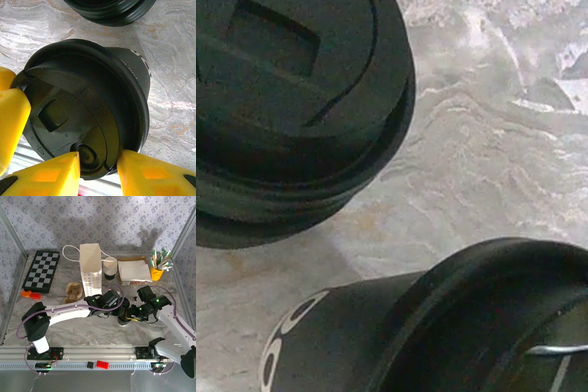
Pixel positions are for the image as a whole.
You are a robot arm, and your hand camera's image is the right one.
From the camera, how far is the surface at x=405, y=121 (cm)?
16.8 cm from the camera.
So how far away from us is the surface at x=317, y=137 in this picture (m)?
I'd estimate 0.134 m.
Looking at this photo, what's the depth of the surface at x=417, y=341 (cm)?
I'd say 10.2 cm.
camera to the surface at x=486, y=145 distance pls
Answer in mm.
Maybe 248 mm.
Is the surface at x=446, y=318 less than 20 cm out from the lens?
Yep.
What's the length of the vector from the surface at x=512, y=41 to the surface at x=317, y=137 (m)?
Estimated: 0.155 m.
